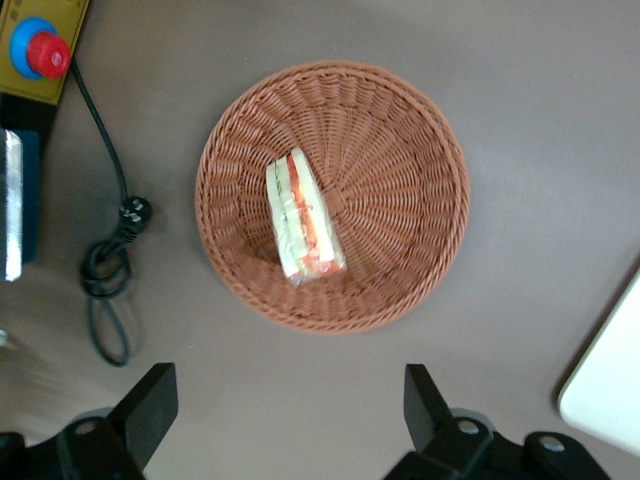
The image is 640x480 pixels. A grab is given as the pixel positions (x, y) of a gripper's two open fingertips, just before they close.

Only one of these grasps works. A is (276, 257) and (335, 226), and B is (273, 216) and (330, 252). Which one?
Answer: A

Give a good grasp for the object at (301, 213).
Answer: [[270, 243], [334, 225]]

